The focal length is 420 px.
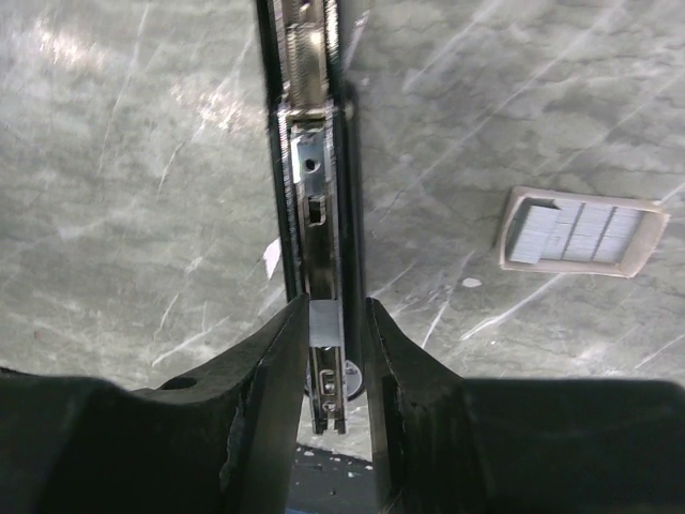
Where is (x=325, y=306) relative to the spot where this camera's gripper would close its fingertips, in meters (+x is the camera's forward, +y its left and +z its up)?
(0.010, 0.004, -0.001)

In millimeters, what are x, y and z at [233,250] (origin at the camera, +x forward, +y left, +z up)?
(179, 49, 2)

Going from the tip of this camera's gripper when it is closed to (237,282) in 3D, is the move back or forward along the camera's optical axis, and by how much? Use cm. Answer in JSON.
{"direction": "forward", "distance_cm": 3.8}

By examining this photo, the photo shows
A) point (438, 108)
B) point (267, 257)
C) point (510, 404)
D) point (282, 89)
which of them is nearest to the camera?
point (510, 404)

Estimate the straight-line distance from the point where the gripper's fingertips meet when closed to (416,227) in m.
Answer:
0.051

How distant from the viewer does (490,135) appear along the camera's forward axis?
155mm

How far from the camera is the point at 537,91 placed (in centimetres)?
14.8

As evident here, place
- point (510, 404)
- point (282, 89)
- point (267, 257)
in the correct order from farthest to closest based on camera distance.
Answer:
1. point (267, 257)
2. point (282, 89)
3. point (510, 404)

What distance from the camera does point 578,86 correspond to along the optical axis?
0.147m

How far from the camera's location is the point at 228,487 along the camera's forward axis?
0.065 metres

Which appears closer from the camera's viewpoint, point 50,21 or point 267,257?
point 50,21

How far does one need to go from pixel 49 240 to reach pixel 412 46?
165 mm

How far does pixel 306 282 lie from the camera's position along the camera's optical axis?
0.511ft

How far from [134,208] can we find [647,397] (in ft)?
0.584

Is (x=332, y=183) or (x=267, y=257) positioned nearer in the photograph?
(x=332, y=183)

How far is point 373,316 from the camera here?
0.398ft

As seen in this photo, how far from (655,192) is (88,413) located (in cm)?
19.9

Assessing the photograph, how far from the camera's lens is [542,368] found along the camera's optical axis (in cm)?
21.4

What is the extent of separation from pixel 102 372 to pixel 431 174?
190mm

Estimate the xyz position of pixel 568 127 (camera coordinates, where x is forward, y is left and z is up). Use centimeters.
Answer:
(15.4, -8.1, 4.7)

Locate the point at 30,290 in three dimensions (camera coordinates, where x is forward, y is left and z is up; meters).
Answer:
(0.189, 0.145, -0.016)

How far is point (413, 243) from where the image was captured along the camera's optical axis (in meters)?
0.178

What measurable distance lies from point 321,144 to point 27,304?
0.539 ft

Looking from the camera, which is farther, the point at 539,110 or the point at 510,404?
the point at 539,110

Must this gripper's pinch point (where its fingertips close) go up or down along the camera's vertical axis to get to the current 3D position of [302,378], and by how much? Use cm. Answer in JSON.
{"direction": "down", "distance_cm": 2.1}

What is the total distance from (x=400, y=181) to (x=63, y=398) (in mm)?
143

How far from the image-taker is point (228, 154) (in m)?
0.159
